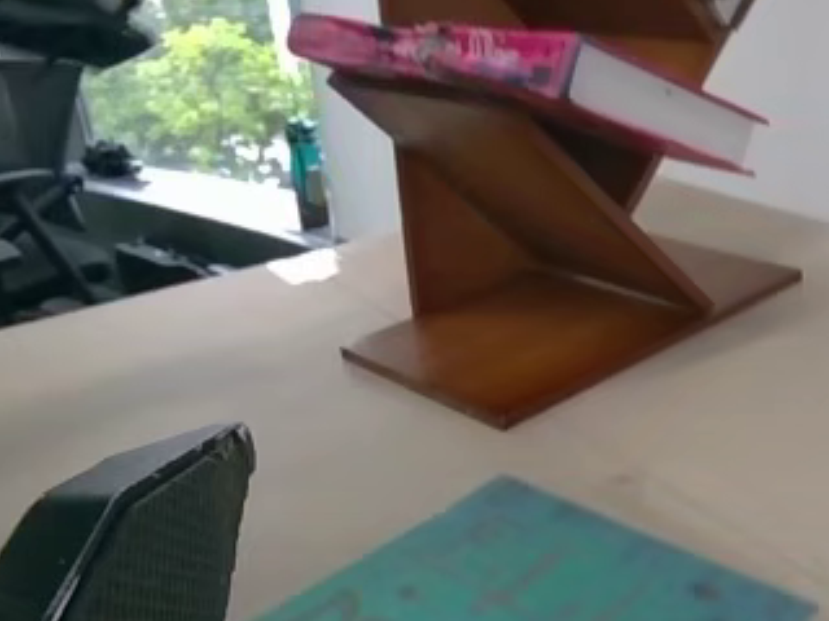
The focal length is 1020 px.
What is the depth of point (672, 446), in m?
0.505
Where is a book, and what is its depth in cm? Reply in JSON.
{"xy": [522, 68], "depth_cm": 45.8}
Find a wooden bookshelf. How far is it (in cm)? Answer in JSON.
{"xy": [555, 280], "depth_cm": 71.2}
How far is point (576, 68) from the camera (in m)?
0.435
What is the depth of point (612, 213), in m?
0.564
